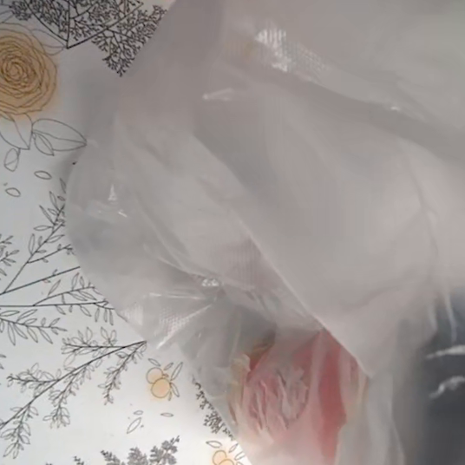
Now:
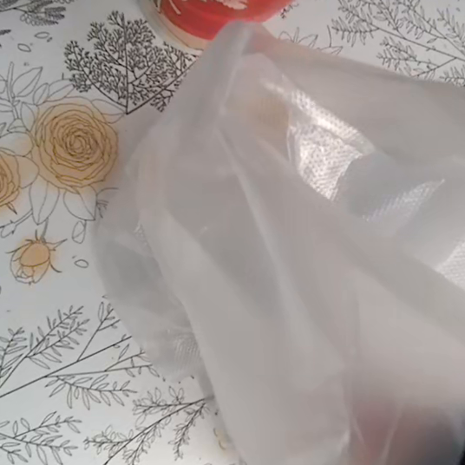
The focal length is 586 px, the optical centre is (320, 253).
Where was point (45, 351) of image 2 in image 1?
out of view
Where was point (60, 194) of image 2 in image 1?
out of view
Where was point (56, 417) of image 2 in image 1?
out of view
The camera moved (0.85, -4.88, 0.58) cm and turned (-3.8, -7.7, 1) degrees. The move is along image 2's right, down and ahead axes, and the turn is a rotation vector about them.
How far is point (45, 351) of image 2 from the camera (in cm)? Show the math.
Match in image 1: out of view, so can't triangulate
Depth by eye ≈ 27.9 cm
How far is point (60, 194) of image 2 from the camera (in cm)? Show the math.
Match in image 1: out of view, so can't triangulate
Depth by eye ≈ 28.2 cm
